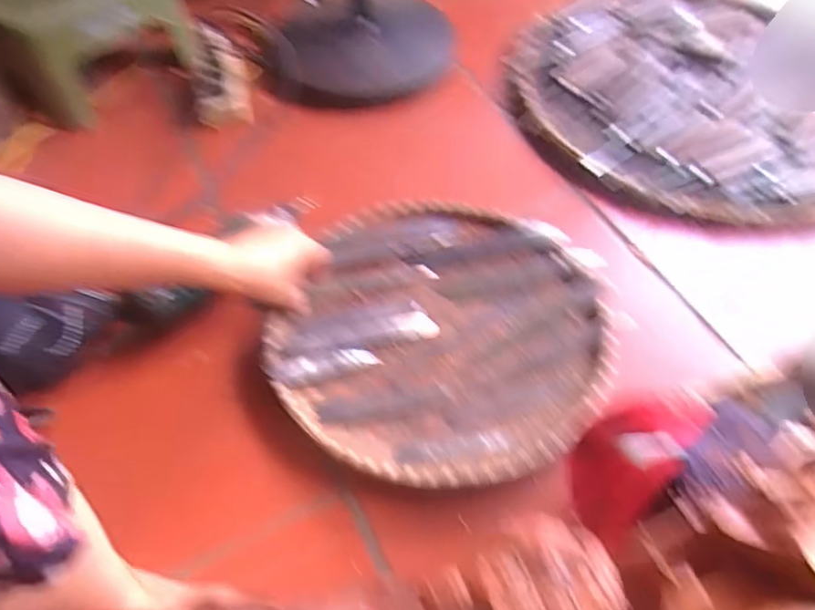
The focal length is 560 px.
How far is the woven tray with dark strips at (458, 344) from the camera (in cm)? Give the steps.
Edge pixels: (261, 344), (614, 344)
Physical span ≈ 35.9 cm
Apparent span = 614 − 261 = 353 px
Depth = focal length × physical span ÷ apparent span = 560 × 35.9 ÷ 353 = 57.0 cm
